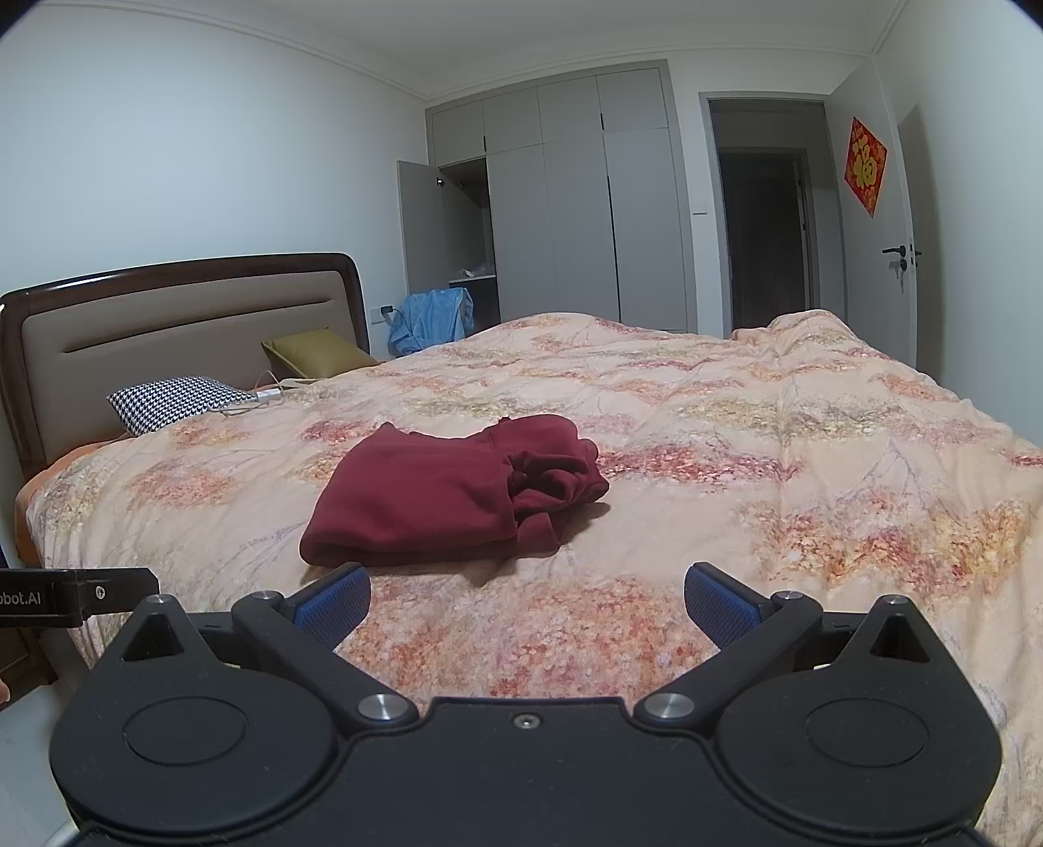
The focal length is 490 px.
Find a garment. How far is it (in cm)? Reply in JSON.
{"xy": [403, 498], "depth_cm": 38.4}
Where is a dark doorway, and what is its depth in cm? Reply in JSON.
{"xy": [762, 186], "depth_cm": 359.6}
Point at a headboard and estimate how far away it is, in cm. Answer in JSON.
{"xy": [212, 333], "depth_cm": 154.6}
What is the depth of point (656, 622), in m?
0.268
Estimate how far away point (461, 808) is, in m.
0.039
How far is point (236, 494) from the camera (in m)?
0.522
